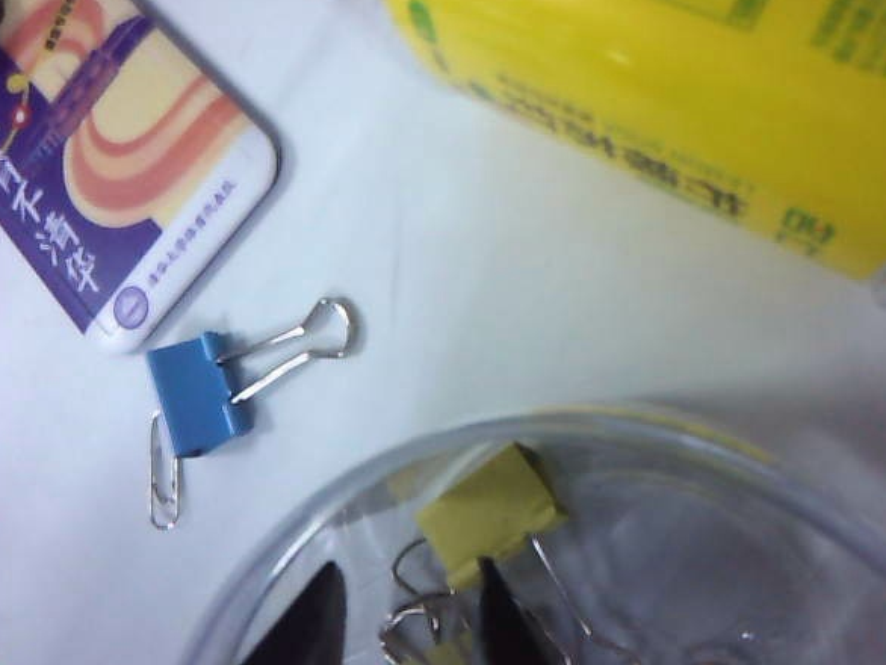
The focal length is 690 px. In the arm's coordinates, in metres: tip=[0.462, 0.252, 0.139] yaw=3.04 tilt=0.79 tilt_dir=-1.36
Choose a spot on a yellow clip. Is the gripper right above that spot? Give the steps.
Yellow clip: pixel (487, 513)
Going straight down, the gripper lands at: (488, 536)
Error right in the image ≈ 0.000 m
Error up in the image ≈ 0.004 m
Image right, in the arm's axes = (cos(yaw), sin(yaw)) = (cos(3.04), sin(3.04)) = (-0.995, 0.101)
Image up, in the arm's axes = (-sin(yaw), cos(yaw)) = (-0.101, -0.995)
Move = error right × image right + error up × image up = 0.000 × (-0.995, 0.101) + 0.004 × (-0.101, -0.995) = (0.000, -0.004) m
New position = tip + move = (0.462, 0.252) + (0.000, -0.004) = (0.462, 0.248) m
Distance to move = √(0.000² + (-0.004)²) = 0.004 m
Lined up (within 0.02 m)? 0.004 < 0.02, so yes
